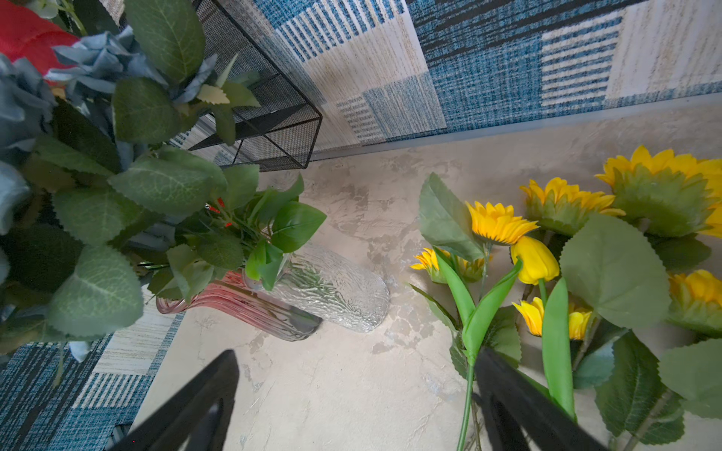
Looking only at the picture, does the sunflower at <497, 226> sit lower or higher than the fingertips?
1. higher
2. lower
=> 1. higher
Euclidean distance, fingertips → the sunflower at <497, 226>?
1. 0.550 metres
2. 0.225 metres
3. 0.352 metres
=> 2. 0.225 metres
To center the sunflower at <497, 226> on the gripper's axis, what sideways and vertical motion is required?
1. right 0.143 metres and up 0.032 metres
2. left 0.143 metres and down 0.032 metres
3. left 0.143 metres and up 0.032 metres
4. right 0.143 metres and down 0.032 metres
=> 4. right 0.143 metres and down 0.032 metres
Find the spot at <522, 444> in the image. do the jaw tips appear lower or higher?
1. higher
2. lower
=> 1. higher
